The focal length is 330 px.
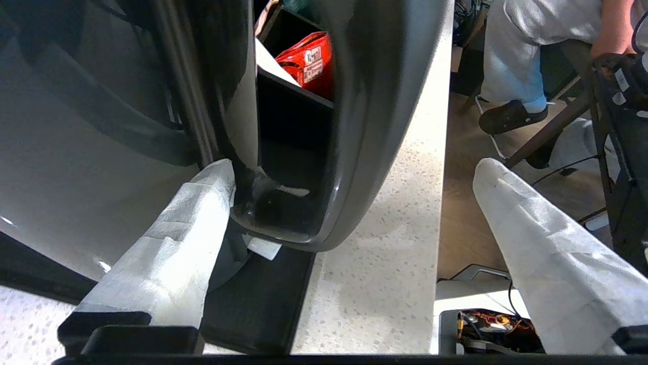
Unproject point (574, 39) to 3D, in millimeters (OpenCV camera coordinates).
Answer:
(806, -476, 1074)

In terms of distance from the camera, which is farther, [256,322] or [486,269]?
[486,269]

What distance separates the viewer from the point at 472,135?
152.0 centimetres

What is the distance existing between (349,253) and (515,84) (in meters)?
1.256

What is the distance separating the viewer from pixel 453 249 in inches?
47.90

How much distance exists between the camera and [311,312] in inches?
10.22

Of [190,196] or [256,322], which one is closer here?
[190,196]

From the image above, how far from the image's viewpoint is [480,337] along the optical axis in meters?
0.915

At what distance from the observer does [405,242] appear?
0.303 m

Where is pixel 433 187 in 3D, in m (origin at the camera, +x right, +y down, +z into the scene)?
(0.110, 0.001, 0.340)

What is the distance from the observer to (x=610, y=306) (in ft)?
0.244

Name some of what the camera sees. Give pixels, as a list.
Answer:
- handle [374, 116]

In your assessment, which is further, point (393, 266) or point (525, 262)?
point (393, 266)

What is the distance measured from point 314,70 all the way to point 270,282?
184 mm

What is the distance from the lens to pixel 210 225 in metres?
0.112

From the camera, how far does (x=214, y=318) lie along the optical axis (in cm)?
24.5

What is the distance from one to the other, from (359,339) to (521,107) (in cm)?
137.6

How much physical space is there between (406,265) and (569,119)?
1.138 metres
